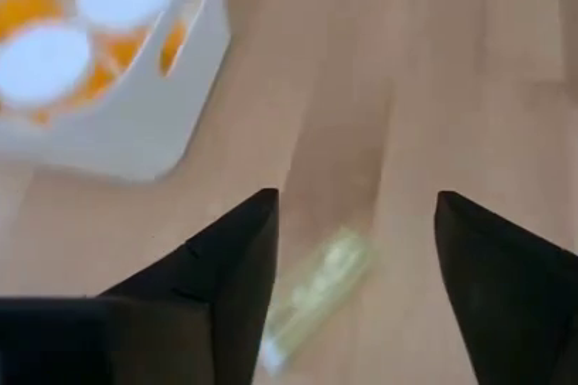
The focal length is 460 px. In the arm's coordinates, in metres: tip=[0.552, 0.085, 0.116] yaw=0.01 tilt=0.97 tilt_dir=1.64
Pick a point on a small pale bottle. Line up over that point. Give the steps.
Small pale bottle: at (313, 279)
Going straight down, the gripper lands at: (363, 323)
Offset right in the picture: about -0.022 m
Offset up in the picture: about 0.019 m
Picture right, in the arm's axes = (cos(yaw), sin(yaw)) = (cos(0.01), sin(0.01)) = (1.000, 0.010)
Picture up, in the arm's axes = (-sin(yaw), cos(yaw)) = (-0.010, 1.000)
Move = offset right * picture right + offset up * picture up = -0.022 * (1.000, 0.010) + 0.019 * (-0.010, 1.000) = (-0.022, 0.019) m
New position = tip + move = (0.552, 0.085) + (-0.022, 0.019) = (0.530, 0.104) m
Length of the move = sqrt((-0.022)^2 + 0.019^2) = 0.029 m
Lined up before moving (within 0.02 m)? 0.029 >= 0.02, so no
